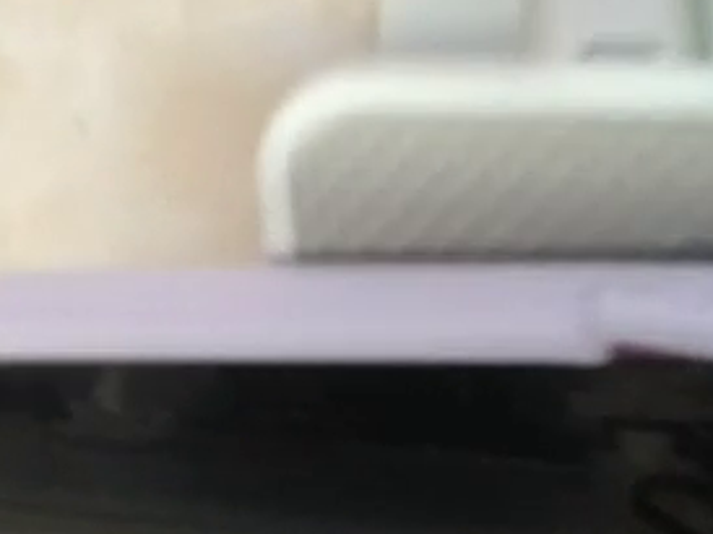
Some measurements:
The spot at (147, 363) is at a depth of 118 millimeters.
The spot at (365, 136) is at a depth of 114 millimeters.
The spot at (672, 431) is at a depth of 113 millimeters.
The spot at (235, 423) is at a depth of 120 millimeters.
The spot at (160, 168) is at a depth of 203 millimeters.
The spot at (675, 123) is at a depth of 109 millimeters.
